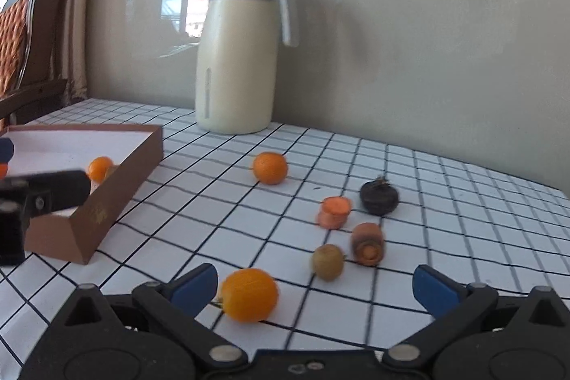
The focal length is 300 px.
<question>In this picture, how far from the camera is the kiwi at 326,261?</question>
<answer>about 20.9 centimeters</answer>
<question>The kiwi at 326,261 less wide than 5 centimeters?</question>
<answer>yes</answer>
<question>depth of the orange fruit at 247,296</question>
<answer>about 16.7 centimeters</answer>
